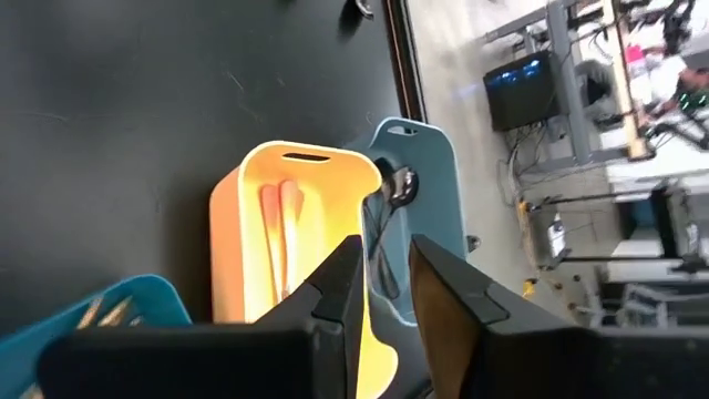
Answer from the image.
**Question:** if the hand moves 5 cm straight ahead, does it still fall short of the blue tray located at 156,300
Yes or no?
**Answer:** Yes.

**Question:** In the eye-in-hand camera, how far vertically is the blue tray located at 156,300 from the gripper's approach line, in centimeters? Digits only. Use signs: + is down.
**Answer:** +8.3

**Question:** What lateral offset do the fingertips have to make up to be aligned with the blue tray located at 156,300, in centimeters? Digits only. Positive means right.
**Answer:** -13.4

